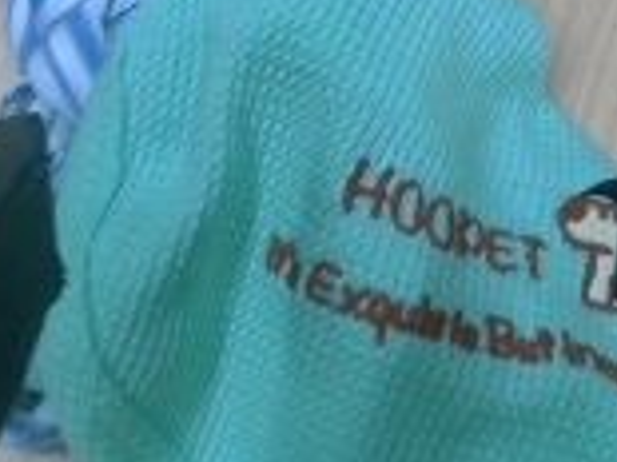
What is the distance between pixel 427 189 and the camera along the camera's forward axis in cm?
15.0

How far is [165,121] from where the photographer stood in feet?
0.49

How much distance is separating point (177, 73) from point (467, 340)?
0.224ft

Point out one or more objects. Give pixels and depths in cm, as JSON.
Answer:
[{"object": "green cloth", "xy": [392, 304], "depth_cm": 14.4}]

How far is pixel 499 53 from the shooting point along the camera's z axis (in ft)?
0.54

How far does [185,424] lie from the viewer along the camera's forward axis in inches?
6.10

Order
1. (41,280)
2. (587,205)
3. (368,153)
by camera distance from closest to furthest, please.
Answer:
(41,280) < (368,153) < (587,205)

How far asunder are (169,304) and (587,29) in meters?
0.11

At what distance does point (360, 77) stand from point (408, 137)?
1.3 cm

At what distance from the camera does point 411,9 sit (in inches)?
5.97

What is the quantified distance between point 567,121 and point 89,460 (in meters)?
0.11

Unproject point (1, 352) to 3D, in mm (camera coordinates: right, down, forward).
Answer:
(-31, 12, 87)

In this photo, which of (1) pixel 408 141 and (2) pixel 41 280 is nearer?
(2) pixel 41 280

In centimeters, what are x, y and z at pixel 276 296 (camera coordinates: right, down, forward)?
(-0.6, 1.1, 15.0)

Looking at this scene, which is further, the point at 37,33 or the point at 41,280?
the point at 37,33

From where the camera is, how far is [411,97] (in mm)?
148

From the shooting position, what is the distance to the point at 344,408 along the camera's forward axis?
14.7cm

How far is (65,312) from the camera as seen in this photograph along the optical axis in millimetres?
143
